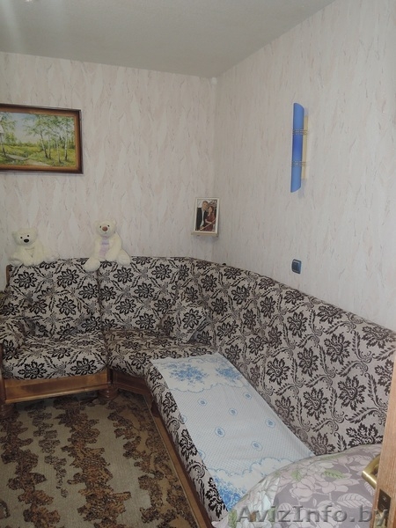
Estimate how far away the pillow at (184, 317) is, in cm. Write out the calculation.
Endpoints: (198, 302), (169, 337)
Physical size: about 32.5 cm
Size in pixels = sqrt((198 - 169)^2 + (337 - 302)^2) = 45 px
Focal length: about 370 px
Distance from the camera = focal length * physical size / size in pixels = 370 * 32.5 / 45 = 267.2 cm
